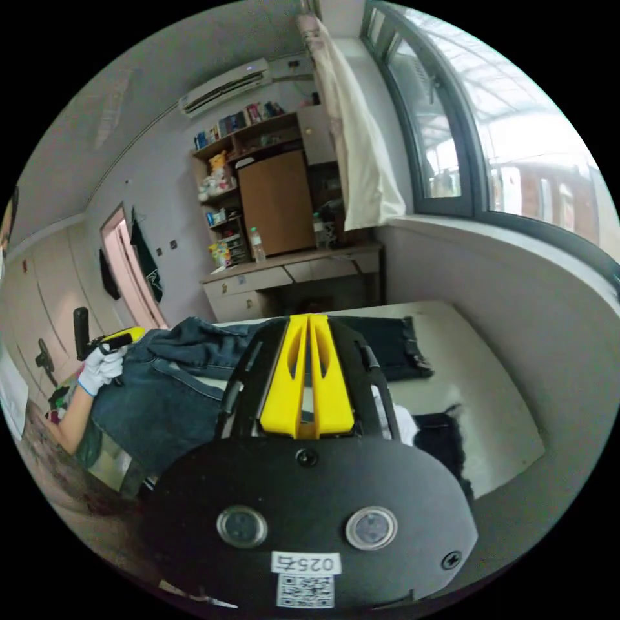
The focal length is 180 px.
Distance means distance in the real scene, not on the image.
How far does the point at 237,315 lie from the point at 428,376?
1.353 m

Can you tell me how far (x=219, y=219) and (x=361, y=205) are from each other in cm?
122.9

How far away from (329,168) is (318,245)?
0.645 meters

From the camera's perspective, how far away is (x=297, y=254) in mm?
1171

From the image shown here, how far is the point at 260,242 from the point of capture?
117.5 cm

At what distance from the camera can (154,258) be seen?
173.5 centimetres

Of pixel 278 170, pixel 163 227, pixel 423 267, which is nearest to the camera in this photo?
pixel 423 267

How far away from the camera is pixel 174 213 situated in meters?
1.469

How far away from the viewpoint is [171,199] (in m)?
1.384

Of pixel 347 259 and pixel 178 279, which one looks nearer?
pixel 347 259

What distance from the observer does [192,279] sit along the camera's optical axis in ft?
6.054

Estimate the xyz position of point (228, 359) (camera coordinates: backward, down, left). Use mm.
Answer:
(-363, 89, 179)

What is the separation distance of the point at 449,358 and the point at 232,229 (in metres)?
1.693

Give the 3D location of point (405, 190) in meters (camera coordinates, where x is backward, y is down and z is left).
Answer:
(-0.957, -0.865, -0.645)

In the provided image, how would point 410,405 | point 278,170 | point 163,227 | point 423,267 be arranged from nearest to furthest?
point 410,405 → point 423,267 → point 278,170 → point 163,227

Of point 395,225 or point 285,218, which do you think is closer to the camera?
point 395,225

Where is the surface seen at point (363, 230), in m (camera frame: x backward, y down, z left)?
(-1.145, -0.603, -0.361)

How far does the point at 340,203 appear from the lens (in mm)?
1054

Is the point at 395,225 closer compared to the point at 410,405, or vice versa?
the point at 410,405

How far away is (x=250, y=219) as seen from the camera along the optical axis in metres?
1.173

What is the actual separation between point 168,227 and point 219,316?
137.7 centimetres

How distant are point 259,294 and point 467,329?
4.086ft

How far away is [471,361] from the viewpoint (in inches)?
9.83
